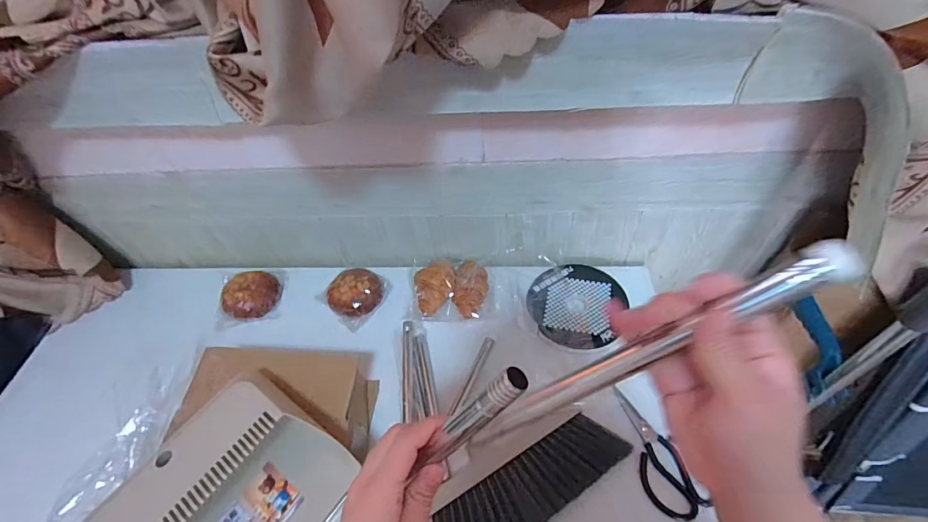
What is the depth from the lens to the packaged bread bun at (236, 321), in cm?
82.1
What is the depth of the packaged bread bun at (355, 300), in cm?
79.3
